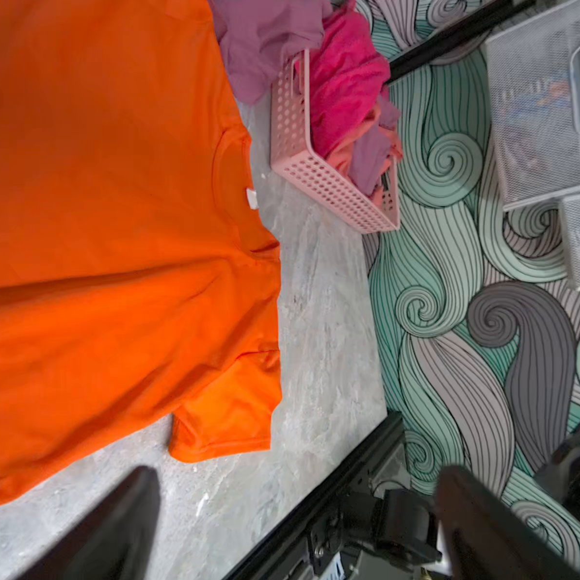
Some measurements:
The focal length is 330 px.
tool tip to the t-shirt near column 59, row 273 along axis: 7.3 in
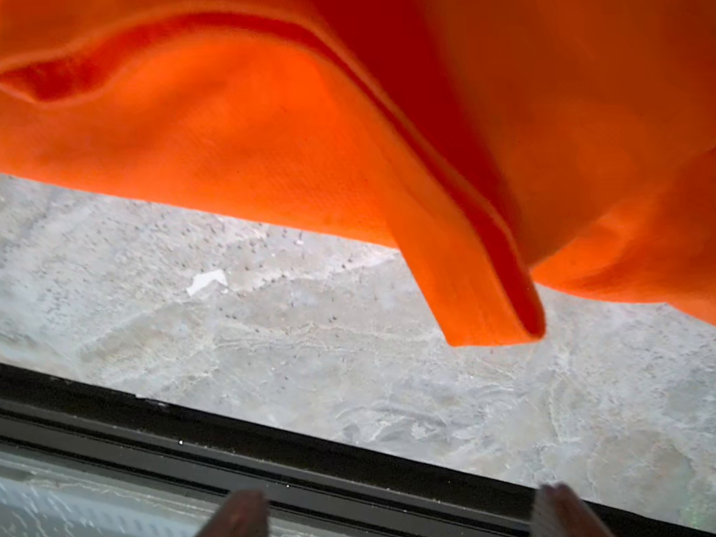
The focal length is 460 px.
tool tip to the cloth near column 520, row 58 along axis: 2.0 in
